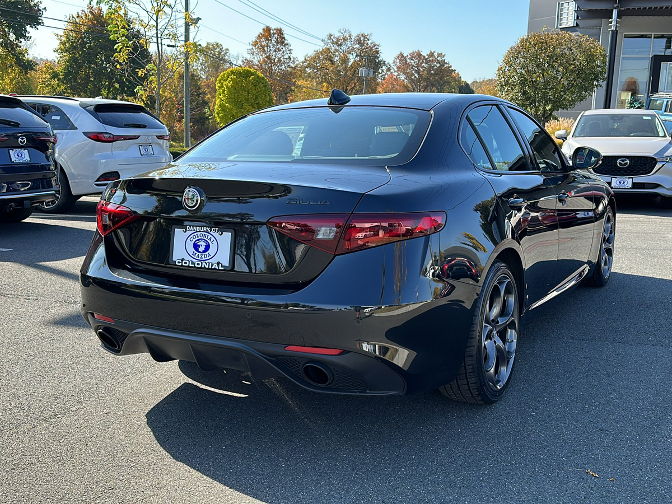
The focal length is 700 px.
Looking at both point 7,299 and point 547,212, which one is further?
point 7,299

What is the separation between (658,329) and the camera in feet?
15.2

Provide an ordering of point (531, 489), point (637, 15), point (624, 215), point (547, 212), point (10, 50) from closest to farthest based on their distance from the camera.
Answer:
point (531, 489), point (547, 212), point (624, 215), point (637, 15), point (10, 50)

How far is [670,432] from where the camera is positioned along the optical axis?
308 cm

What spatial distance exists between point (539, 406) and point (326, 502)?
1320 millimetres

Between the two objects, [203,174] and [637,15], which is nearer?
[203,174]

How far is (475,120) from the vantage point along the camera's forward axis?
376 centimetres

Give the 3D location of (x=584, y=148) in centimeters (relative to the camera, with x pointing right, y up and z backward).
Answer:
(177, 74, -495)

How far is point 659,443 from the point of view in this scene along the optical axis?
2.97 meters

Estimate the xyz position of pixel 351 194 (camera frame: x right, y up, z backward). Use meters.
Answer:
(0.06, 0.22, -2.67)

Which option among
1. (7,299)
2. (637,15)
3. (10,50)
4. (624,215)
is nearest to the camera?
(7,299)

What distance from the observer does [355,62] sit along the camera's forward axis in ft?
231

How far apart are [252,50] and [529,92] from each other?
44307 mm

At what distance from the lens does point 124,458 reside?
9.39 feet

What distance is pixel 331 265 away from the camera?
2.62 meters

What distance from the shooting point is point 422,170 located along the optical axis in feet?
9.99

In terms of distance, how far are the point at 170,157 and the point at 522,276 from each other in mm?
7883

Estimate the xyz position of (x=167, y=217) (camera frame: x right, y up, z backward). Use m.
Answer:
(-0.70, 0.14, -2.93)

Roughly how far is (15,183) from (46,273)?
83.4 inches

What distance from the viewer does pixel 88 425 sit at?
3.17m

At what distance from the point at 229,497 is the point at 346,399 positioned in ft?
3.31

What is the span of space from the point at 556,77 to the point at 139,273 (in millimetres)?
20135

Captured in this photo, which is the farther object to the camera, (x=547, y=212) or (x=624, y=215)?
(x=624, y=215)
